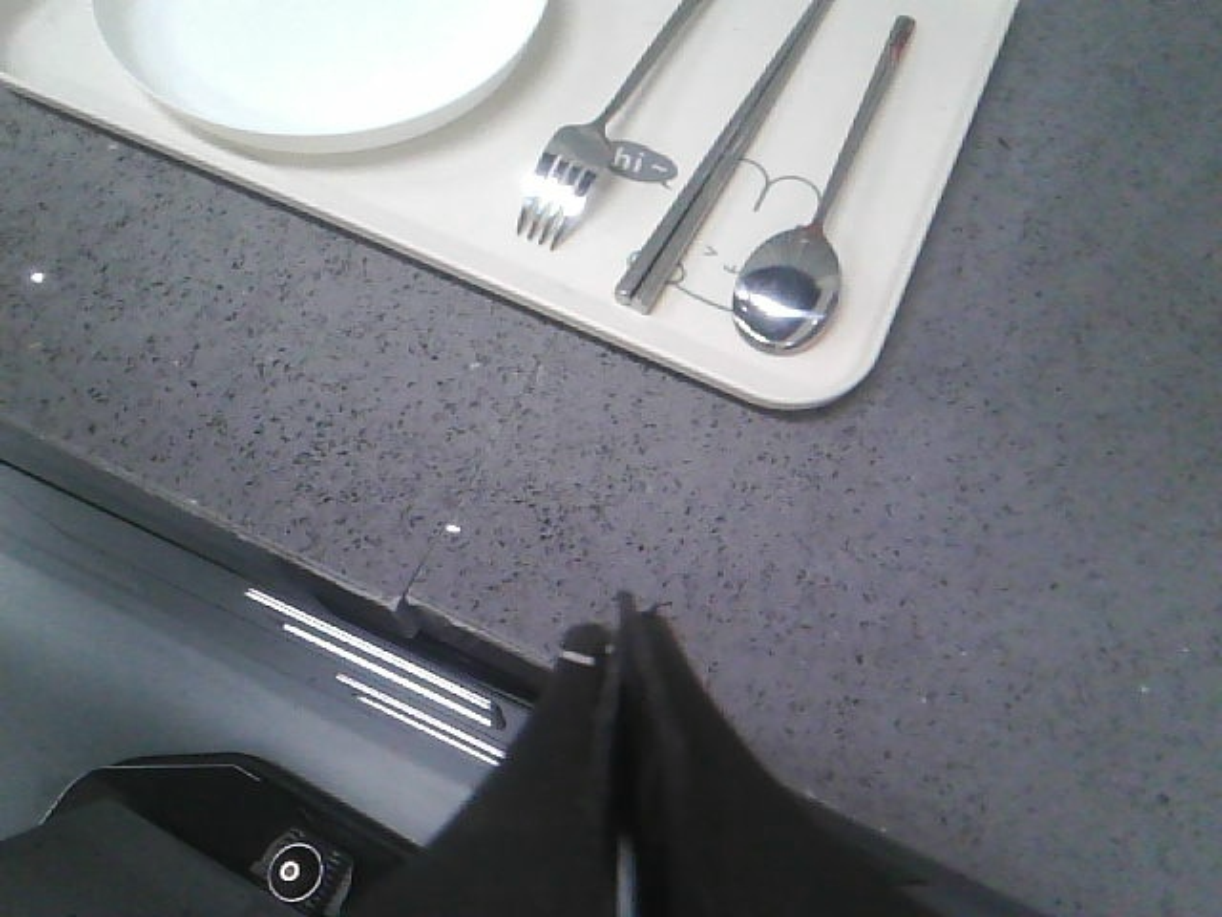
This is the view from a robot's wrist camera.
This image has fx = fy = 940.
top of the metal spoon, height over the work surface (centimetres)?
about 1.7 cm
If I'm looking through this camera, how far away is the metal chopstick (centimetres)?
about 34.9 cm
